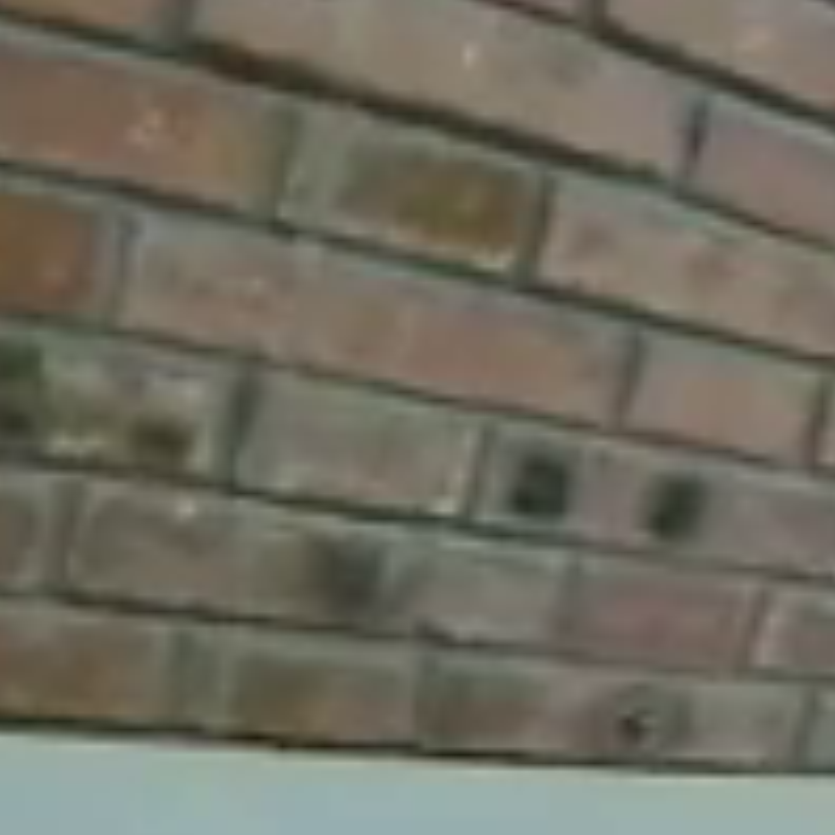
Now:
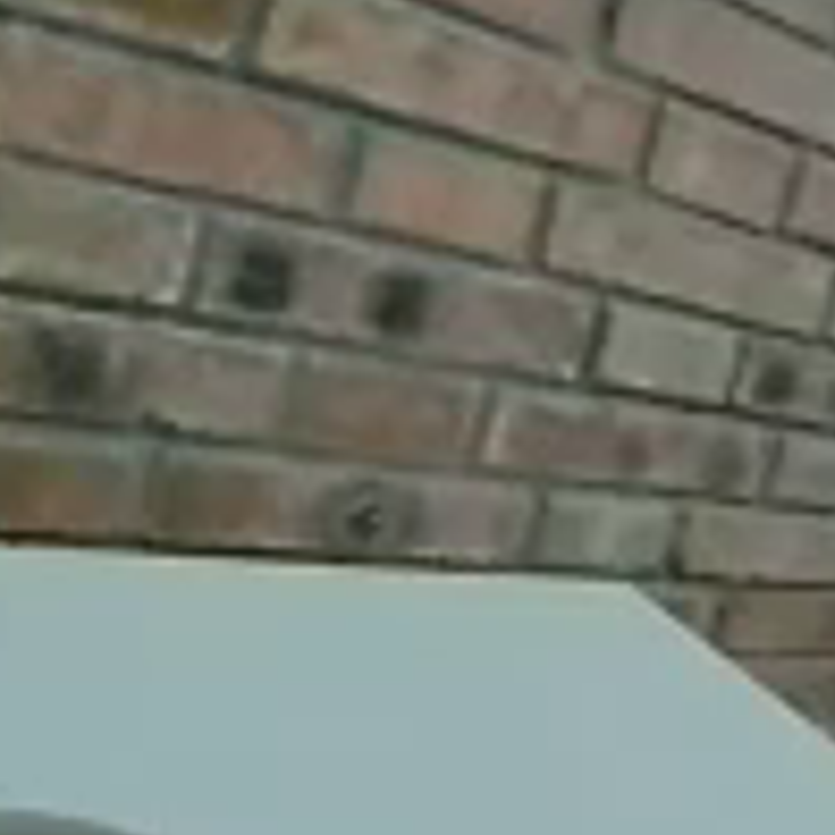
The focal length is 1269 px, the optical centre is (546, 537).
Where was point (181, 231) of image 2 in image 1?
[461, 443]
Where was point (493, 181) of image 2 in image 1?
[768, 382]
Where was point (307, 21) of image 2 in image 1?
[587, 230]
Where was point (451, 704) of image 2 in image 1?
out of view
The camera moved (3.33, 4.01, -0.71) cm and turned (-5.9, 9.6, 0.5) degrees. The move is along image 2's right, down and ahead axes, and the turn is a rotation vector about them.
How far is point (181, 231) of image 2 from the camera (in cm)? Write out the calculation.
In image 1: (461, 443)
Lens distortion: too large to triangulate
Estimated depth: about 57.7 cm
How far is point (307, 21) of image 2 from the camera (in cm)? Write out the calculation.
In image 1: (587, 230)
Lens distortion: too large to triangulate
Estimated depth: about 56.7 cm
